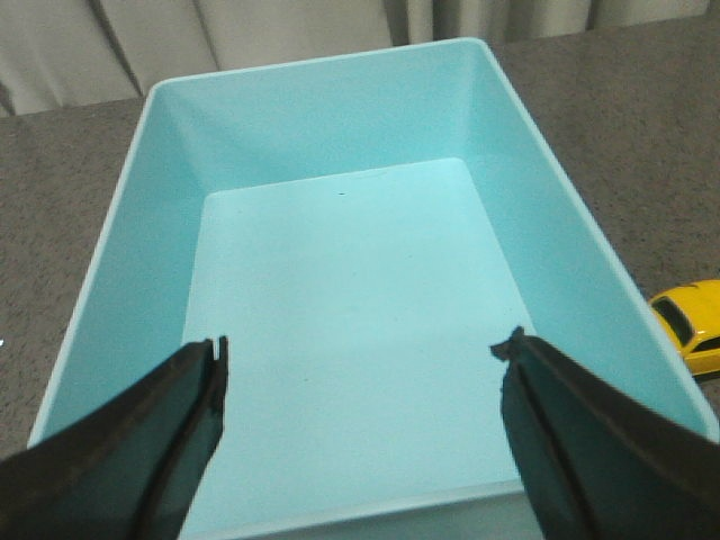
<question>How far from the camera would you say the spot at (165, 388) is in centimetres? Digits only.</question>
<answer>8.8</answer>
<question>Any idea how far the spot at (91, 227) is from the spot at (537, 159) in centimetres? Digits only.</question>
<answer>35.1</answer>
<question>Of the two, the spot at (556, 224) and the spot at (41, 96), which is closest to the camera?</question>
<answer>spot at (556, 224)</answer>
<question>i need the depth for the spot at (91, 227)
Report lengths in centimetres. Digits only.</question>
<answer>45.3</answer>
